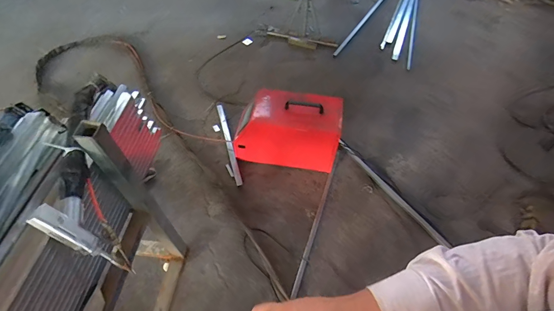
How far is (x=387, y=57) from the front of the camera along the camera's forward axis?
233.7cm

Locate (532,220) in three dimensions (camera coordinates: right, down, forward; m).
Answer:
(1.361, 0.348, 1.644)

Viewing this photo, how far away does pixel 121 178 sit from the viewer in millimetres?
815

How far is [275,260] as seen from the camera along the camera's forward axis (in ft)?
4.776

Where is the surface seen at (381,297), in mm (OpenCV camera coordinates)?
(125, 169, 367)

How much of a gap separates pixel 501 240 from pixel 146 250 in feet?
4.290

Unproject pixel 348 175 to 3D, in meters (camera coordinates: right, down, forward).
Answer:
(0.409, 0.115, 1.769)

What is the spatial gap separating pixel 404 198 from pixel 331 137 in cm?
52.7

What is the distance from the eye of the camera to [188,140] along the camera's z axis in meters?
1.866

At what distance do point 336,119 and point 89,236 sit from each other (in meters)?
1.178

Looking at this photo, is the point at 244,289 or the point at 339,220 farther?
the point at 339,220

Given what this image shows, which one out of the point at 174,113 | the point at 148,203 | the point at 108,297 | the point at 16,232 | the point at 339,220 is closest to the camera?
the point at 16,232

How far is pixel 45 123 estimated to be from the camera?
813 millimetres

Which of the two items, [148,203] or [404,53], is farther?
[404,53]

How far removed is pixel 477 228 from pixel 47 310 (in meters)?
1.905

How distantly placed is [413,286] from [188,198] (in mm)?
1447

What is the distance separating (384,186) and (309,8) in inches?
56.49

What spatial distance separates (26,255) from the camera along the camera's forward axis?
65.1 cm

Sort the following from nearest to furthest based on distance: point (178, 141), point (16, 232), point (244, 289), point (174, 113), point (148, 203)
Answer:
point (16, 232)
point (148, 203)
point (244, 289)
point (178, 141)
point (174, 113)

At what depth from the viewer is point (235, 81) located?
230.8 cm

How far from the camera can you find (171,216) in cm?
160.5

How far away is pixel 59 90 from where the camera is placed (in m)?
2.197

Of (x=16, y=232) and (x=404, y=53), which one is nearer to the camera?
(x=16, y=232)
